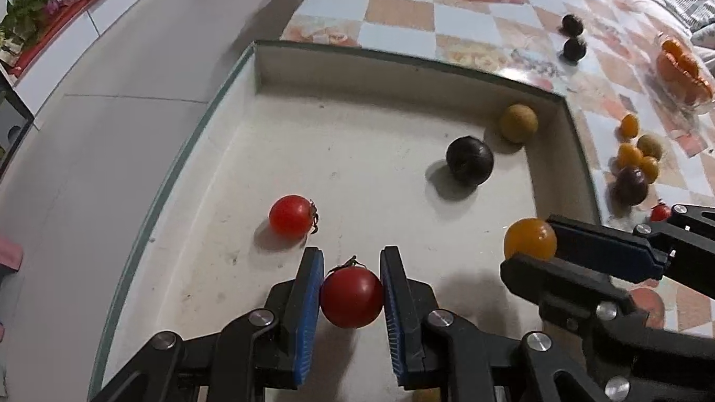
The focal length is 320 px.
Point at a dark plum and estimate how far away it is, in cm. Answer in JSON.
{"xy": [470, 160], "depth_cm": 15.8}
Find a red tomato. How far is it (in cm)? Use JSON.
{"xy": [352, 298], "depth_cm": 10.3}
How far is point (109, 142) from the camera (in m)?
0.905
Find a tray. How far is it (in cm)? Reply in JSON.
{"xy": [553, 130], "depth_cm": 18.3}
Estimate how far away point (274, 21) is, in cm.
128.3
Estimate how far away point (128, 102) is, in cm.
100.4
